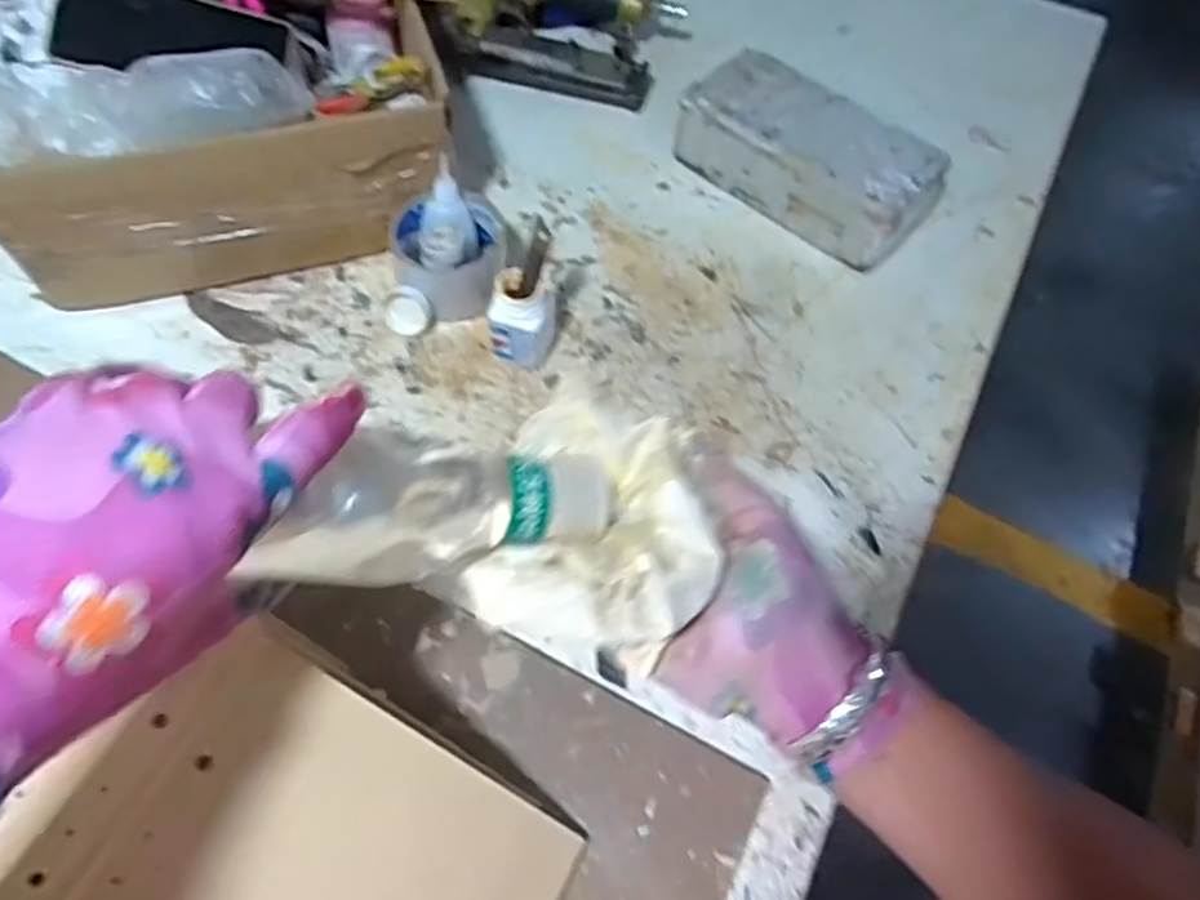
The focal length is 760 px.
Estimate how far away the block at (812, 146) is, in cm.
64.4
